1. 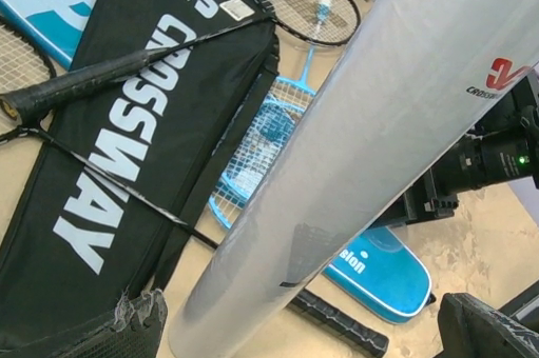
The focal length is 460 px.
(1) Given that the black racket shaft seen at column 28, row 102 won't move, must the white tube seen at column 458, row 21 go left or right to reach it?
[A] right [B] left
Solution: B
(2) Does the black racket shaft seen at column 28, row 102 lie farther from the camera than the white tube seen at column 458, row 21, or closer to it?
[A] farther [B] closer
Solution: A
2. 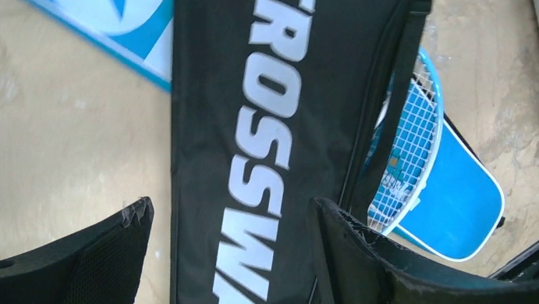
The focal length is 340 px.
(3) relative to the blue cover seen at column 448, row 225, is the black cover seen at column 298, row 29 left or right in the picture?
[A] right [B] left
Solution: B
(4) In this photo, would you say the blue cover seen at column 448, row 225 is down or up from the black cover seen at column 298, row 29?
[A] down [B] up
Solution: A
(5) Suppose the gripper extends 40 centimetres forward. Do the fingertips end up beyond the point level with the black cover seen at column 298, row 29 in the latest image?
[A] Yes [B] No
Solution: A
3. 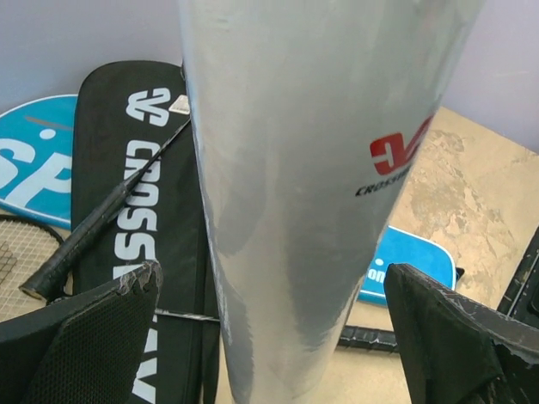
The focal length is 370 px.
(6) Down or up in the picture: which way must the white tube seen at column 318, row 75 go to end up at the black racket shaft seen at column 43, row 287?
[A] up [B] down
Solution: B
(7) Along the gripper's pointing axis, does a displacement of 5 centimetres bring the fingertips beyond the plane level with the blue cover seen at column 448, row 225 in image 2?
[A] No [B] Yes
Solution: A
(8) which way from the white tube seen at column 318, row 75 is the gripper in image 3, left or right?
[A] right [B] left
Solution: B
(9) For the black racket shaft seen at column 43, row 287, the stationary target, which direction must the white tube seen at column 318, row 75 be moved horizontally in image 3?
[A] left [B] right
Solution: A
